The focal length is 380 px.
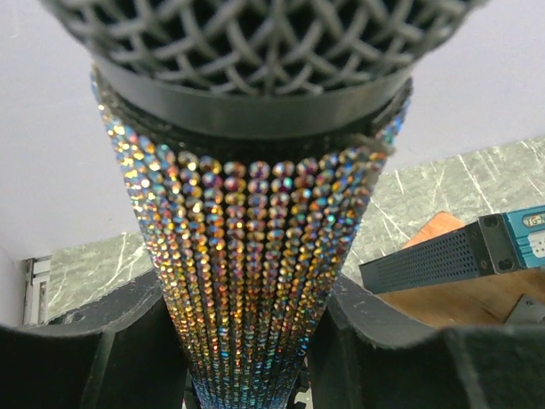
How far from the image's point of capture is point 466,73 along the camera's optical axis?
0.633 meters

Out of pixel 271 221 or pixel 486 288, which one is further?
pixel 486 288

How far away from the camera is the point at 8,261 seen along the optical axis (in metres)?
0.575

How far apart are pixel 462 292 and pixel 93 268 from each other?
551mm

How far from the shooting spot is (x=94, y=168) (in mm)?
535

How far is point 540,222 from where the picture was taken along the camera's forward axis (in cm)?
28.2

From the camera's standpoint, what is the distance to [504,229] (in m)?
0.280

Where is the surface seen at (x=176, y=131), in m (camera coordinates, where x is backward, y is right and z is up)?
(-0.049, -0.012, 0.009)

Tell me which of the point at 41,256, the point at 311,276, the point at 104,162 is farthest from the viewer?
the point at 41,256

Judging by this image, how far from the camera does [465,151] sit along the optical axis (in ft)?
2.584

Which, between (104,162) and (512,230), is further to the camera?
(104,162)

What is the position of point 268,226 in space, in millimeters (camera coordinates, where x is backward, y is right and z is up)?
(-58, -1, -3)

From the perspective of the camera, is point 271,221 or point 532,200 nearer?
point 271,221

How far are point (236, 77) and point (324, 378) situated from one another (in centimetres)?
8.1

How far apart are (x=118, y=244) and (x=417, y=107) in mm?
545

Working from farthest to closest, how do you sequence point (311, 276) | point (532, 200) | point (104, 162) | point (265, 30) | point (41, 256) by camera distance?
1. point (532, 200)
2. point (41, 256)
3. point (104, 162)
4. point (311, 276)
5. point (265, 30)

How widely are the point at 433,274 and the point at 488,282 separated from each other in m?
0.254

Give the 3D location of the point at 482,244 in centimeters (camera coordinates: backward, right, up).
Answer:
(-30.4, 16.6, -3.2)

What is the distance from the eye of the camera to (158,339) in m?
0.092

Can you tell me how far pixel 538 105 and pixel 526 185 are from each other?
0.169 m

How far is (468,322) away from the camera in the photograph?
0.524m

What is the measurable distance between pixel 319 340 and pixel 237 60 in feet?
0.272

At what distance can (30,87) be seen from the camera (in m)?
0.432
